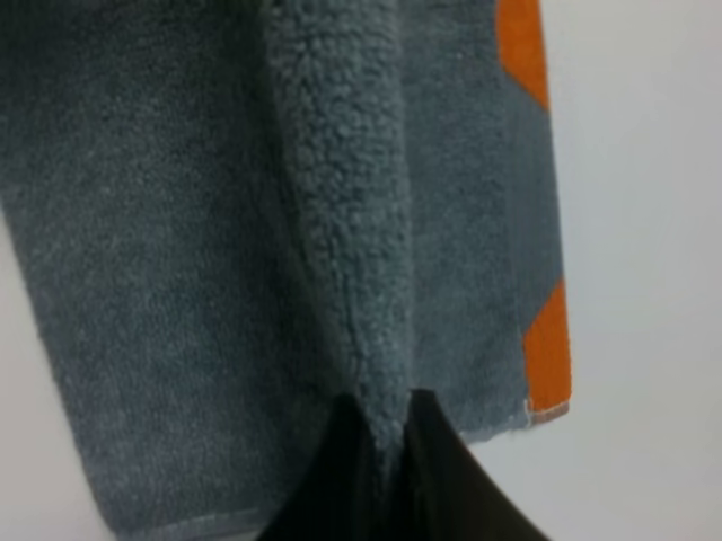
closer to camera (the surface at column 702, row 201 vs the surface at column 36, row 450):
The surface at column 36, row 450
camera depth of the surface at column 644, row 407:
26.9 centimetres
the surface at column 518, row 86 range from camera:
22.1 centimetres
